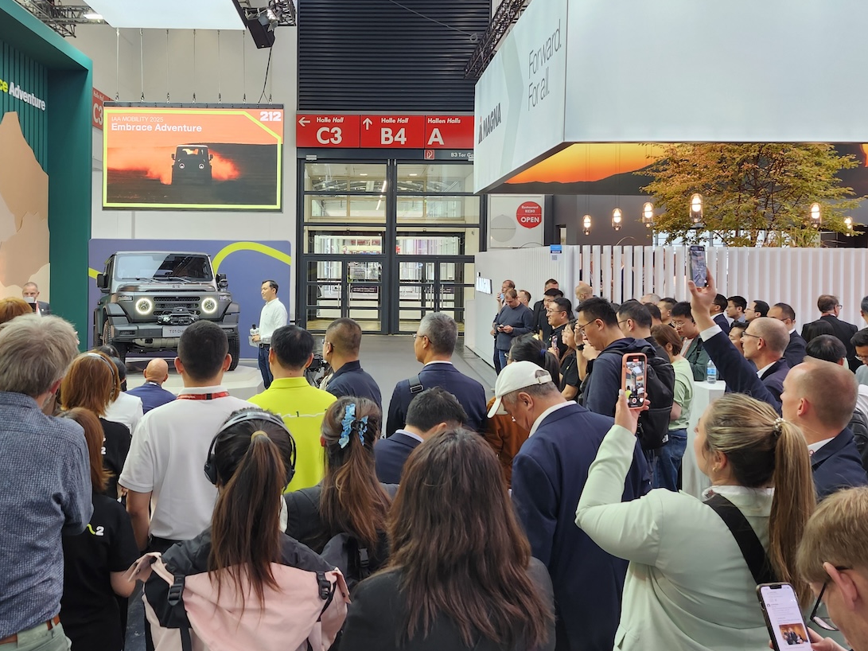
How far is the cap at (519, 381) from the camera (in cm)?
283.0
